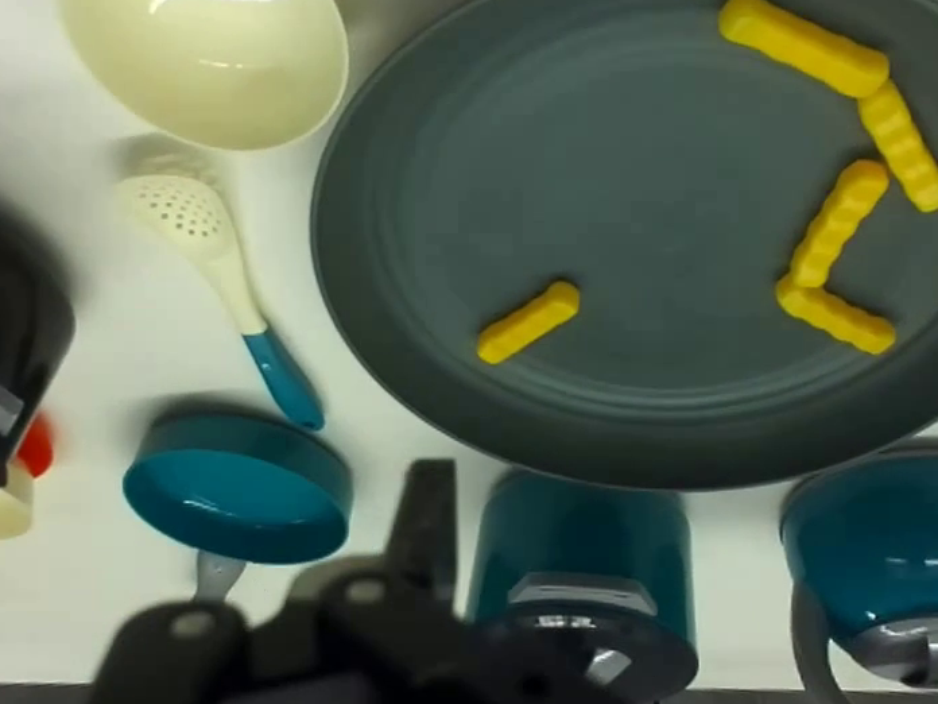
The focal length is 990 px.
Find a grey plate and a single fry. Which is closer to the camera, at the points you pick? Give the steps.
Grey plate: at (603, 161), depth: about 34.5 cm
Single fry: at (530, 321), depth: about 39.5 cm
Compare the depths: 34.5 < 39.5
Closer: grey plate
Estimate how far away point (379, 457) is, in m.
0.501
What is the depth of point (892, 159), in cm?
32.3
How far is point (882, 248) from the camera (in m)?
0.365
